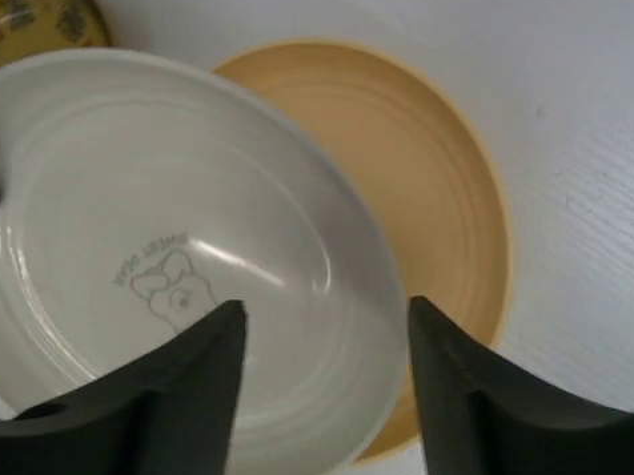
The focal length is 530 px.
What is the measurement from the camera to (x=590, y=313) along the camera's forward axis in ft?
0.722

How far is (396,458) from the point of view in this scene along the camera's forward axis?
25.2cm

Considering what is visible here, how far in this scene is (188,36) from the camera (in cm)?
29.2

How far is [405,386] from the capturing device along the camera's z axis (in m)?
0.237

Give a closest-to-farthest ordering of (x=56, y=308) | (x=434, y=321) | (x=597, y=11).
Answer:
(x=434, y=321) → (x=597, y=11) → (x=56, y=308)

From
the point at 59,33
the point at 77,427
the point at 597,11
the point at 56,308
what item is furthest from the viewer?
the point at 59,33

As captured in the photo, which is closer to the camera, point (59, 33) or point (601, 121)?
point (601, 121)

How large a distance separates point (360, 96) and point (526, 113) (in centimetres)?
7.5

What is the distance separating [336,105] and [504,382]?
185 mm

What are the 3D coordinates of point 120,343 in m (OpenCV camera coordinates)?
(-0.087, 0.047, 0.237)

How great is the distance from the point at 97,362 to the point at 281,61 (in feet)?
0.534

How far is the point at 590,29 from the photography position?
0.716 feet

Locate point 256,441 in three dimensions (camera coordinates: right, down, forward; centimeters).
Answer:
(-2.8, 9.4, 24.2)

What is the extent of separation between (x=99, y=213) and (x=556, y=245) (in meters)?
0.194

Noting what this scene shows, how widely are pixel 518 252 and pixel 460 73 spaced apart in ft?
0.282

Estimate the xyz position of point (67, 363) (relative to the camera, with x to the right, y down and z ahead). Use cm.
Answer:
(-11.4, 5.8, 24.5)

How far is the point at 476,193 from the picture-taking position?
0.722 feet

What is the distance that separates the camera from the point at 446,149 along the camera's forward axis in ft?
0.737

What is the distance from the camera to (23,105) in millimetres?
186

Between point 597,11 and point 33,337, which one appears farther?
point 33,337

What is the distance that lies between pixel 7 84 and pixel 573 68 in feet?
0.715

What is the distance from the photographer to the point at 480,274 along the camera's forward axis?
0.729ft
